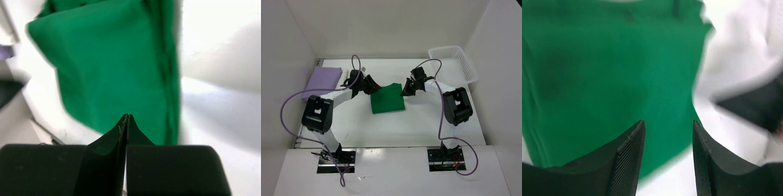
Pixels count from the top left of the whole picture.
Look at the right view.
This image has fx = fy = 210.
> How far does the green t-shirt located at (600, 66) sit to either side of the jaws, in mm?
65 left
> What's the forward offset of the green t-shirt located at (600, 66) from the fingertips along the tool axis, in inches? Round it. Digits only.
3
